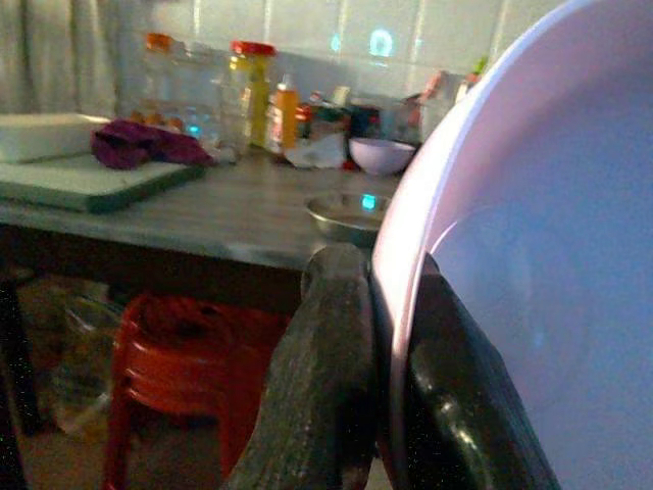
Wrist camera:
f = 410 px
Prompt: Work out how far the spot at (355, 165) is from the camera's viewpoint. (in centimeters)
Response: I'd say 92.4 centimeters.

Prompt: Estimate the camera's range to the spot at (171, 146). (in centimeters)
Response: I'd say 71.8 centimeters.

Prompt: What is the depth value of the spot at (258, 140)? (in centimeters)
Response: About 102.2 centimeters from the camera.

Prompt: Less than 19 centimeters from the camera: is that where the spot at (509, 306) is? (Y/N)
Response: Y

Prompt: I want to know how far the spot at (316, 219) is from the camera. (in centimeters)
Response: The depth is 48.4 centimeters.

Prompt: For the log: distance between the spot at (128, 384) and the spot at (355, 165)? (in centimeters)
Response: approx 62.1 centimeters

